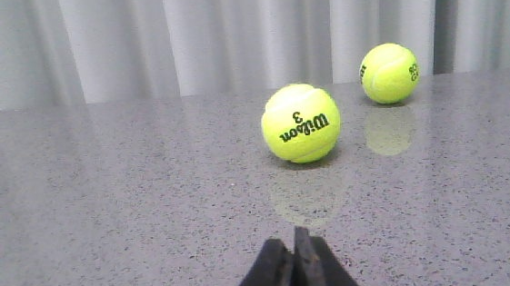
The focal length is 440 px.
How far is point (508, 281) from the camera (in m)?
0.23
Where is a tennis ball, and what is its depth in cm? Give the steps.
Location: (300, 123)
Edge pixels: (261, 123), (340, 123)
Size in the image = 340 - 261 = 79 px
Actual size ≈ 6.7 cm
Distance = focal length * actual size / size in the image = 440 * 6.7 / 79 = 37.3 cm
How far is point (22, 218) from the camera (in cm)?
35.4
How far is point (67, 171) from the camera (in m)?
0.44
